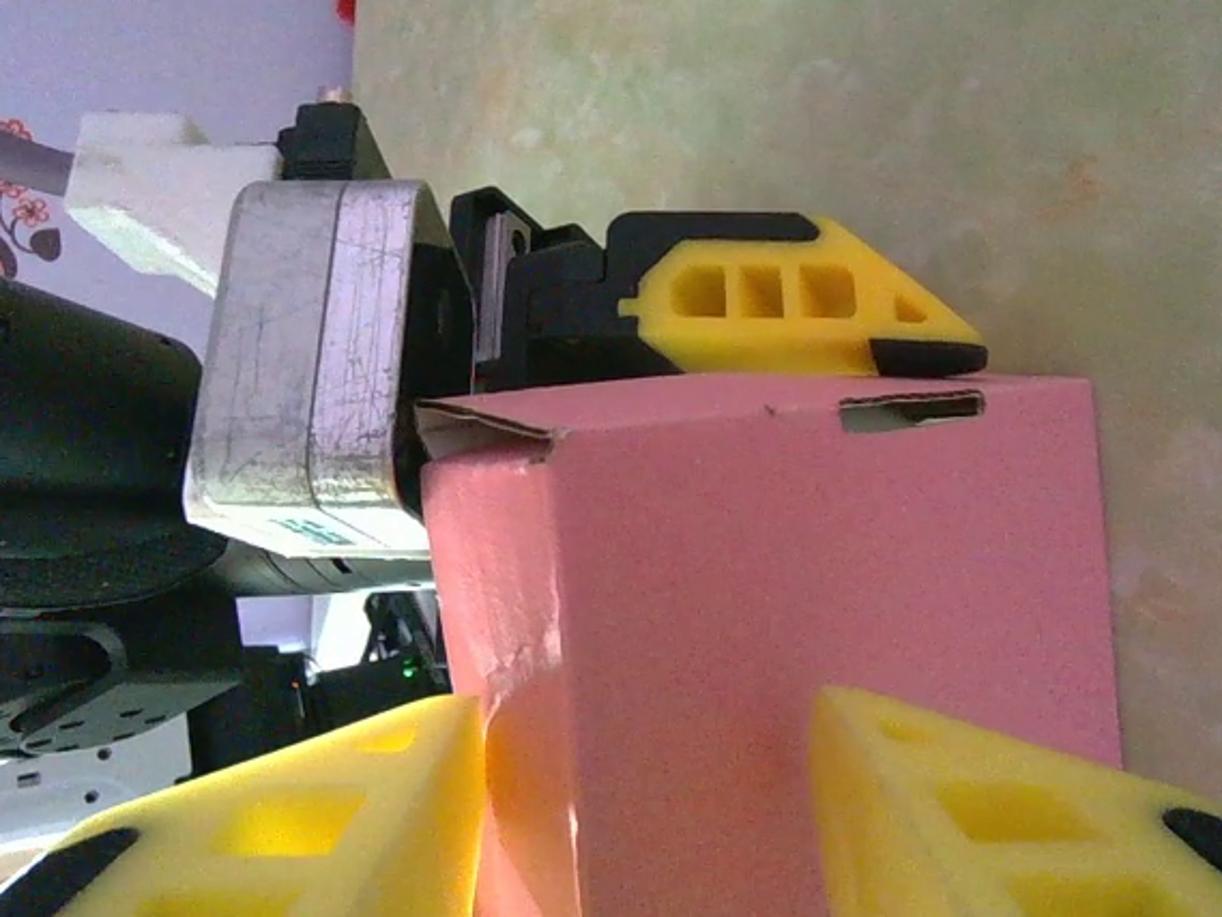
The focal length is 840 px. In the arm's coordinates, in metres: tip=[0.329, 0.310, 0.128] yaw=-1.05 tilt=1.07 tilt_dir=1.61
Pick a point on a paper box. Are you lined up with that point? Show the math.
Paper box: at (677, 552)
Spot straight below the gripper: (648, 730)
Gap right in the image ≈ 0.009 m
Gap up in the image ≈ 0.022 m
Image right, in the arm's axes = (cos(yaw), sin(yaw)) = (cos(-1.05), sin(-1.05)) = (0.498, -0.867)
Image up, in the arm's axes = (-sin(yaw), cos(yaw)) = (0.867, 0.498)
Move = gap right × image right + gap up × image up = 0.009 × (0.498, -0.867) + 0.022 × (0.867, 0.498) = (0.024, 0.003) m
Target = tip + move = (0.329, 0.310) + (0.024, 0.003) = (0.353, 0.313) m
Length of the move = √(0.024² + 0.003²) = 0.024 m
Lined up (within 0.02 m)? 0.024 ≥ 0.02, so no
